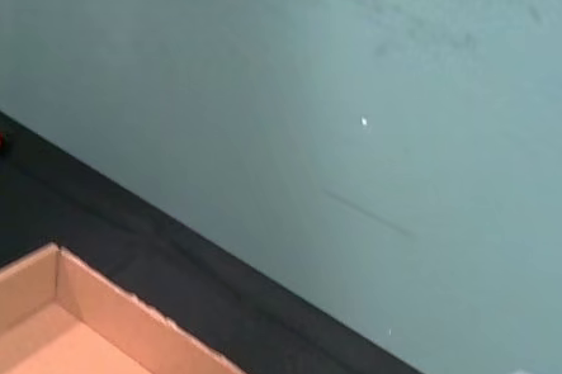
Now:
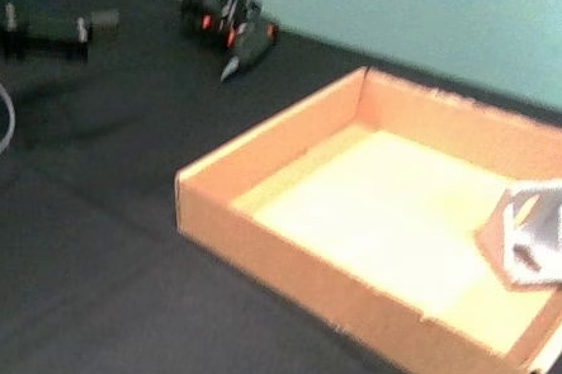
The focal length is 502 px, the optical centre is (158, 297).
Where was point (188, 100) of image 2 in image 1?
out of view
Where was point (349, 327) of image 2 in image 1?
out of view
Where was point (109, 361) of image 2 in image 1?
out of view
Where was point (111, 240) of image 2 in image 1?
out of view
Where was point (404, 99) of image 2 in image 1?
[104, 294]
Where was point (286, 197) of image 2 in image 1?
out of view
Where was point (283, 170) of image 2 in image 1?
out of view
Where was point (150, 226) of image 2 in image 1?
out of view
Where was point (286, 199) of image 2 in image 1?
out of view
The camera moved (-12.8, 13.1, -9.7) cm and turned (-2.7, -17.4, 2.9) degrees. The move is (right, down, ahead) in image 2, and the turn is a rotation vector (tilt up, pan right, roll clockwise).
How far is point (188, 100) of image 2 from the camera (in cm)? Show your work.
Same point in image 1: out of view, so can't triangulate
Estimated depth: about 44.3 cm
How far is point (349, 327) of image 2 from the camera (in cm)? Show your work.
Same point in image 1: out of view, so can't triangulate
Estimated depth: about 25.2 cm
